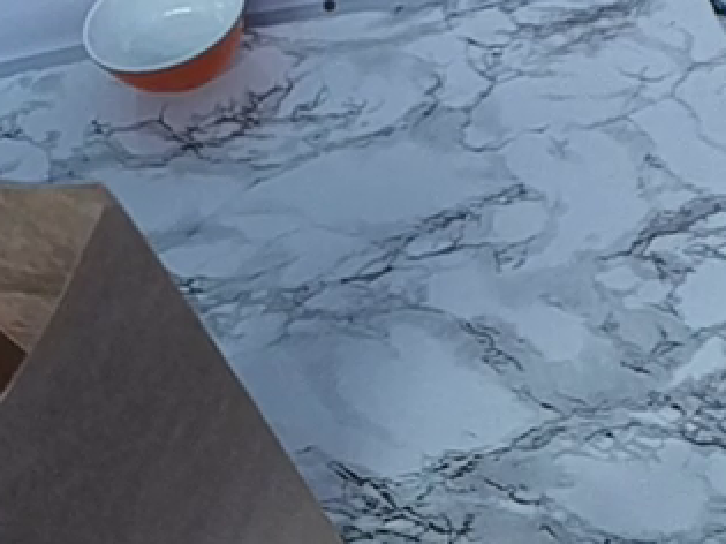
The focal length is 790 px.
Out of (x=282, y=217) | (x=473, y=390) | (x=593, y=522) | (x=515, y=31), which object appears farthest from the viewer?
(x=515, y=31)

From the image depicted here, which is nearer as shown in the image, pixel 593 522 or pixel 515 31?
pixel 593 522

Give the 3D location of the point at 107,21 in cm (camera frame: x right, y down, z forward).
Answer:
(-18.1, -18.1, 53.2)

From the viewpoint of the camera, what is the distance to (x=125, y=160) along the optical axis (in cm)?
52.5

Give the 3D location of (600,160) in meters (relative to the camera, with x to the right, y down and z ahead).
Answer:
(0.149, -0.067, 0.480)

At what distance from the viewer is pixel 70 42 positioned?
60.1 cm

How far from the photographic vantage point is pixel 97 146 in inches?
21.02

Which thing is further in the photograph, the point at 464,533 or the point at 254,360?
the point at 254,360

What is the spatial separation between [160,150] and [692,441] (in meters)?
0.380

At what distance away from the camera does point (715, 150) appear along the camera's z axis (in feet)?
1.553

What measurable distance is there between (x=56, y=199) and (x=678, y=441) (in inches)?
14.05

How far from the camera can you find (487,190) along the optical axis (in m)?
0.478

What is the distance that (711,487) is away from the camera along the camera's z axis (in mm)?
373

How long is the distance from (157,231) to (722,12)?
44.8 centimetres

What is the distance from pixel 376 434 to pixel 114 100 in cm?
32.0

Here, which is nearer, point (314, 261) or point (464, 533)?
point (464, 533)

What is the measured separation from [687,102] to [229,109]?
31.3 centimetres

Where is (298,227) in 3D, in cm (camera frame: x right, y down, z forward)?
(-3.9, -2.7, 47.9)

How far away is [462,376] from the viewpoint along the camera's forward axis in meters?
0.420

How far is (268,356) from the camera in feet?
1.438

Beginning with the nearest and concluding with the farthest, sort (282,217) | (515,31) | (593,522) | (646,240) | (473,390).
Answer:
1. (593,522)
2. (473,390)
3. (646,240)
4. (282,217)
5. (515,31)

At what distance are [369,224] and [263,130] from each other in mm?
108

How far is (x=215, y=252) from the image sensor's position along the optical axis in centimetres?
47.7
